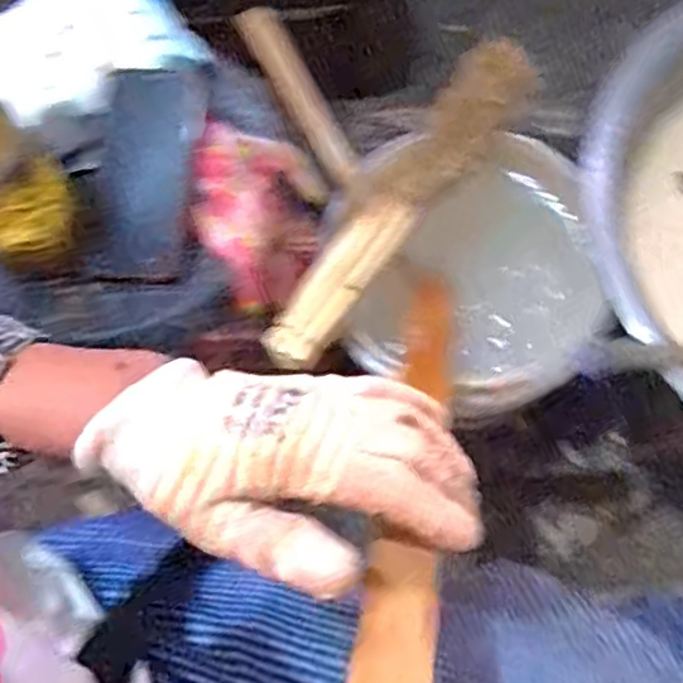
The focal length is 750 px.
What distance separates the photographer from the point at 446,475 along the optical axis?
33.0 cm

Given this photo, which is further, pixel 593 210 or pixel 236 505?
pixel 593 210

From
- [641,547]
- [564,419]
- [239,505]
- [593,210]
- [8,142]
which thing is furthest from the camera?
[641,547]

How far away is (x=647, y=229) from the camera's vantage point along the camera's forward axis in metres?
0.69

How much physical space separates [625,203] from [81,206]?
47.5cm

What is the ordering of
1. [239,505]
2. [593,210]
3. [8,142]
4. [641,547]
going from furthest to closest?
[641,547]
[593,210]
[8,142]
[239,505]

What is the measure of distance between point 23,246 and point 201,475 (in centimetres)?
32.6

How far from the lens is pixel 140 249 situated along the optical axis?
0.58 metres

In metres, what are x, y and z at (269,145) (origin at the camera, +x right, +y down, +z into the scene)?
(-0.054, -0.152, 0.578)

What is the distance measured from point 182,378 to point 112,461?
46 mm

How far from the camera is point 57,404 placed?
343 millimetres

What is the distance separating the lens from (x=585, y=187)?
649mm

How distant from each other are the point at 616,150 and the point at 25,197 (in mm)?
501

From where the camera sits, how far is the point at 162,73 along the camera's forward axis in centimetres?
59.5

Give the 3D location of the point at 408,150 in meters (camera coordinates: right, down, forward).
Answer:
(0.060, -0.170, 0.653)

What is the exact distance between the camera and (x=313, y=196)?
584 mm

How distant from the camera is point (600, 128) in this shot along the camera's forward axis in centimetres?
66.7

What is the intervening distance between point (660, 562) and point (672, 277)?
0.41 m

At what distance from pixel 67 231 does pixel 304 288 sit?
0.18 metres

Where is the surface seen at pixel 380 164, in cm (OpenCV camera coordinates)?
(3.6, -16.0, 66.5)

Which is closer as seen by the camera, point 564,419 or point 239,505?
point 239,505

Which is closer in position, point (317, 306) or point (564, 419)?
point (317, 306)

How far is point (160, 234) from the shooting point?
58.0 cm
